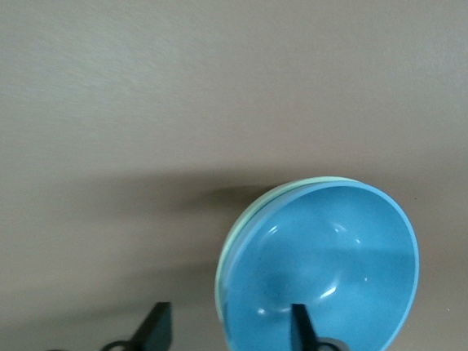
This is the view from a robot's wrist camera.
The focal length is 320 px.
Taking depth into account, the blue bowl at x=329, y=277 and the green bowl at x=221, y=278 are 9.7 cm apart.
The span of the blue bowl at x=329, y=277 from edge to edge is 13.9 cm.
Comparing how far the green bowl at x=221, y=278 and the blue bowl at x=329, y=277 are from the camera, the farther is the blue bowl.
